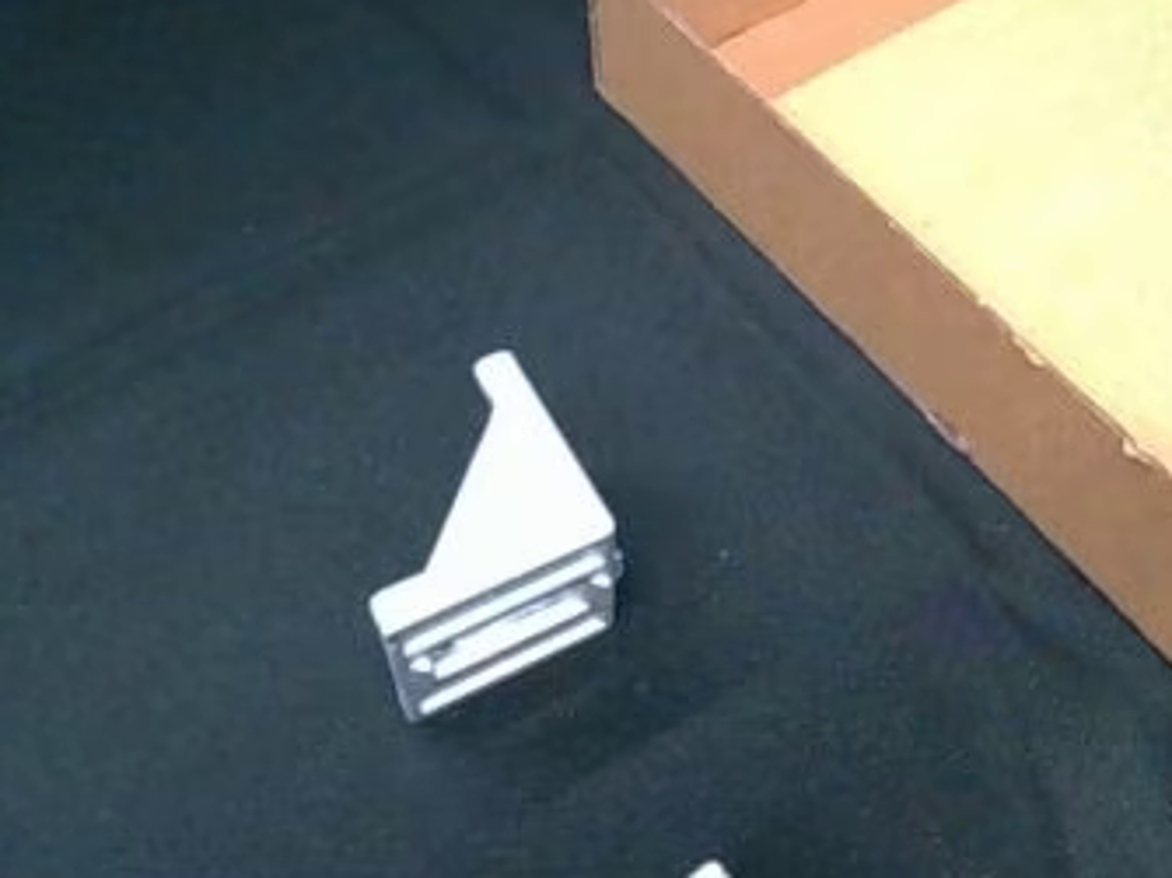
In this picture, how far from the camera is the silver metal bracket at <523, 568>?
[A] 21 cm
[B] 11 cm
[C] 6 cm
[A] 21 cm
